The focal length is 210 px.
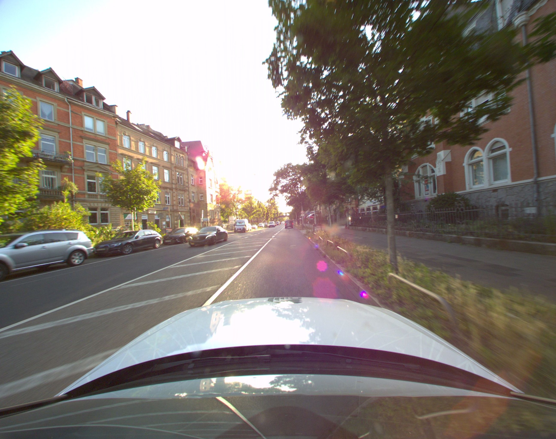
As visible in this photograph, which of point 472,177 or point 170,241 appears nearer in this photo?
point 472,177

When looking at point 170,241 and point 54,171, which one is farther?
point 54,171

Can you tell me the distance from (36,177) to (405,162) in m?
15.3

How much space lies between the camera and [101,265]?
359 inches

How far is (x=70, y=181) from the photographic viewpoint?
23642 millimetres

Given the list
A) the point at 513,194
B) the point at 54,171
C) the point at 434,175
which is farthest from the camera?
the point at 54,171

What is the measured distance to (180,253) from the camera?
11318 millimetres

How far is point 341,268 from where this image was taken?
234 inches

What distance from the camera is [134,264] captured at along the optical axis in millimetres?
8711

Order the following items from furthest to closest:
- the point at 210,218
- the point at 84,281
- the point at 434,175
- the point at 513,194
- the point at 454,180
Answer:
the point at 210,218 → the point at 434,175 → the point at 454,180 → the point at 513,194 → the point at 84,281

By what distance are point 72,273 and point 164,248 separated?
743 centimetres

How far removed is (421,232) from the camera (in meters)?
10.6

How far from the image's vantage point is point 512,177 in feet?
37.4

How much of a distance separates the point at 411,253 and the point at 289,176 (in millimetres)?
29142

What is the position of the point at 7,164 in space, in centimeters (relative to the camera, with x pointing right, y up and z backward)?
(-1143, 222, -867)

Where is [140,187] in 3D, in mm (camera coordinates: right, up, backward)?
(-10836, 2324, -15911)

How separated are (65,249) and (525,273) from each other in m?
15.0

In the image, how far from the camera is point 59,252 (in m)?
8.80

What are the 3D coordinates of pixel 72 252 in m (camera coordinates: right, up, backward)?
(-9.35, -1.50, -9.28)

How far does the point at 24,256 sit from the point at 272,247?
10.0 metres

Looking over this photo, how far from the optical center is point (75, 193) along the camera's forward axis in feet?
77.8

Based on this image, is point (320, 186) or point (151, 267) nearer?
point (151, 267)

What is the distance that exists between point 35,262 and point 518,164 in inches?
893
